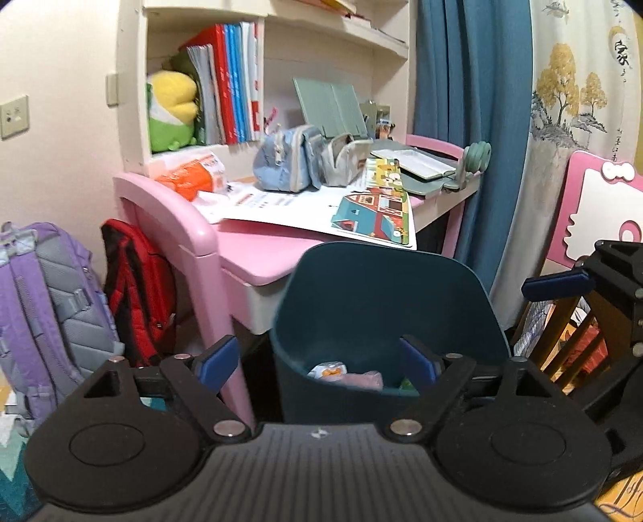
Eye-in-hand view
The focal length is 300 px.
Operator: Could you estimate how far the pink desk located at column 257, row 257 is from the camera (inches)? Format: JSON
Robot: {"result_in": 14.0}
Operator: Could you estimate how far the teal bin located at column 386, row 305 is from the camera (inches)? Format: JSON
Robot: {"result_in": 16.3}
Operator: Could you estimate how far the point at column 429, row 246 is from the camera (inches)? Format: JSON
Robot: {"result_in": 54.5}
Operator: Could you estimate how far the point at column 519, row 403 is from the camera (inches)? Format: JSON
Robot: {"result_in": 2.3}
